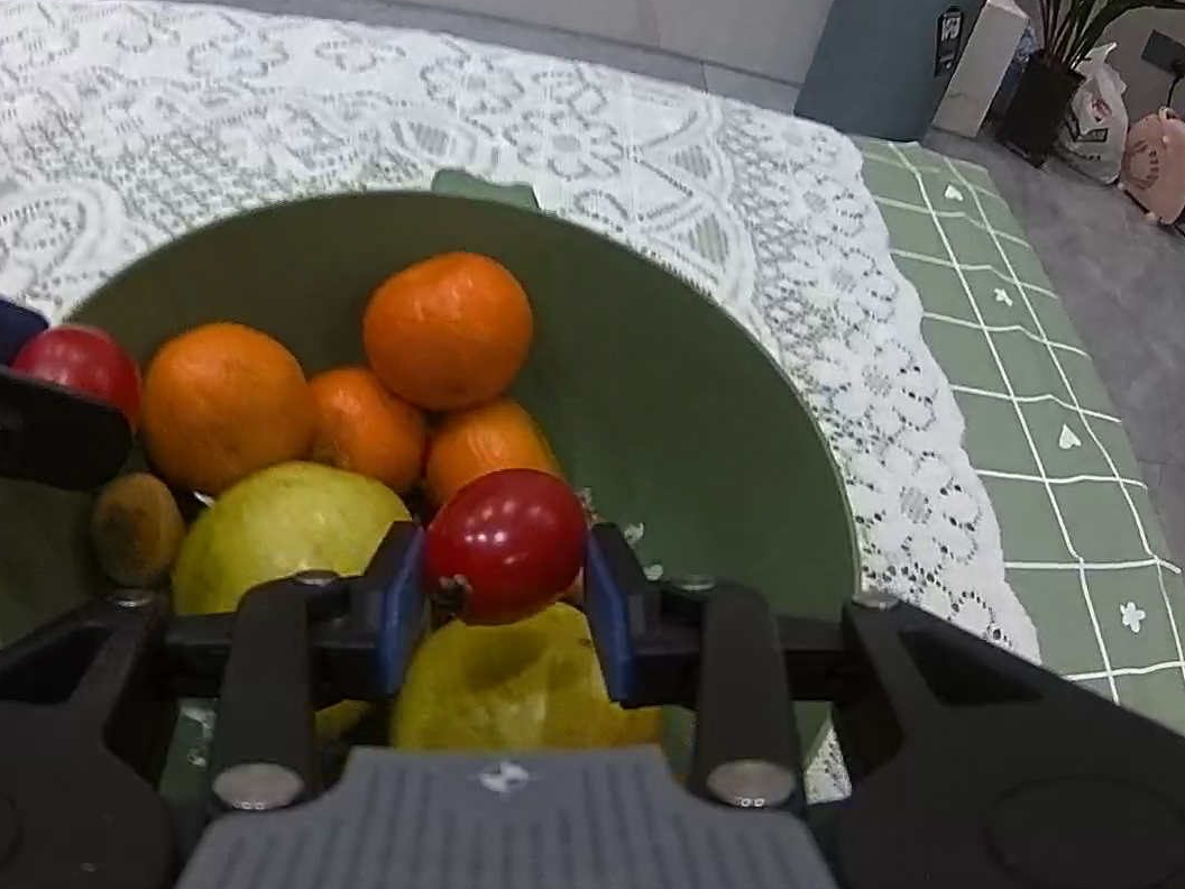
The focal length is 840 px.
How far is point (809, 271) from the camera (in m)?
0.391
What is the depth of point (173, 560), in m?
0.192
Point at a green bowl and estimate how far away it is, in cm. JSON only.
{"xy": [666, 411], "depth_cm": 24.1}
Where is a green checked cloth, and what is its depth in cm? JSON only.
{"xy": [1090, 568], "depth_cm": 27.9}
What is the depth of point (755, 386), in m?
0.217
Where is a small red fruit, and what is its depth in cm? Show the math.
Location: (504, 548)
Endpoints: (506, 470), (506, 622)
Size in the image = 622 - 470 = 152 px
Actual size ≈ 2.7 cm
Distance = focal length × actual size / size in the image = 840 × 2.7 / 152 = 14.9 cm
